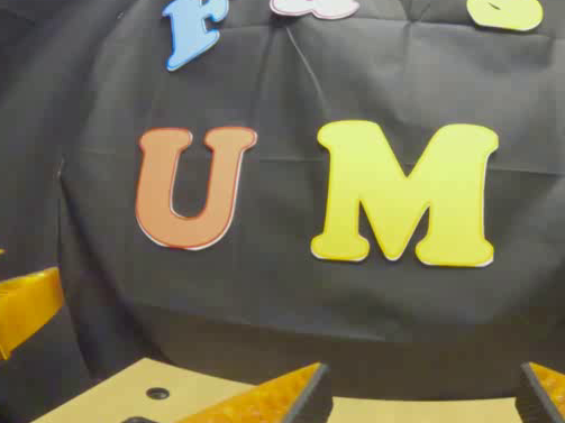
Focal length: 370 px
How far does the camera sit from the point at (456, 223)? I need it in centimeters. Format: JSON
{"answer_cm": 61.4}
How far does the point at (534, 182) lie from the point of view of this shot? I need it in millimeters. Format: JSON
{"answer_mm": 572}
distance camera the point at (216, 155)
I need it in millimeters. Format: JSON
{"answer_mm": 799}
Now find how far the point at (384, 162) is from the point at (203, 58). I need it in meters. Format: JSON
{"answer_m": 0.568}
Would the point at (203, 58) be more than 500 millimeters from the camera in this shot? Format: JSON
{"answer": true}
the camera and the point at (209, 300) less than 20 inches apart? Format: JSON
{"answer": false}
